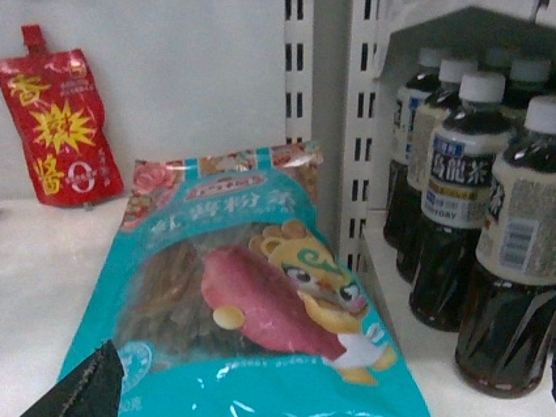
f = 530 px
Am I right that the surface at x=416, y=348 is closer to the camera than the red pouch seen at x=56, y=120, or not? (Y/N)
Y
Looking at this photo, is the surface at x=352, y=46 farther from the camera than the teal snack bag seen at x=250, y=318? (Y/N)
Y
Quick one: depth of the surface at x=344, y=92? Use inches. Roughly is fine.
roughly 22 in
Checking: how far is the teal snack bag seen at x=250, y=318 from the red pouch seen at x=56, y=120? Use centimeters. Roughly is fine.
roughly 33 cm
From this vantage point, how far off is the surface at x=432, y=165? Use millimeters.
roughly 403 mm
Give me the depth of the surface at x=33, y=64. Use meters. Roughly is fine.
roughly 0.52 m
